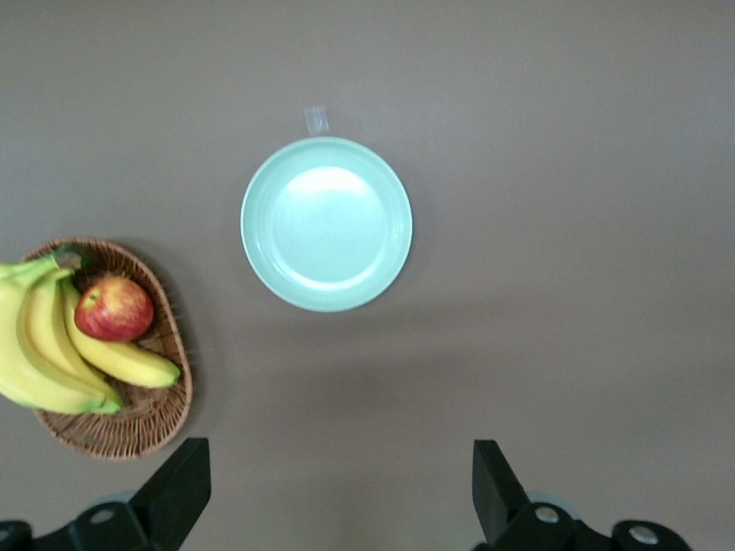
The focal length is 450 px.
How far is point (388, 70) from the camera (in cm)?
50.8
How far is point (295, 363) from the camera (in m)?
0.567
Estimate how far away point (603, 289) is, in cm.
54.9
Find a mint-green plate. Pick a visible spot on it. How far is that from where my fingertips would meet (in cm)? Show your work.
Where the fingertips would meet: at (343, 448), depth ≈ 16.4 cm
Mint-green plate: at (325, 223), depth ≈ 53.5 cm
Ahead = object depth − fingertip depth = 53.5 − 16.4 = 37.1 cm
Right of the fingertips ≈ -4.4 cm
Down from the fingertips ≈ -13.1 cm
Straight-line distance = √(ahead² + right² + down²) = √(37.1² + (-4.4)² + (-13.1)²) = 39.6 cm
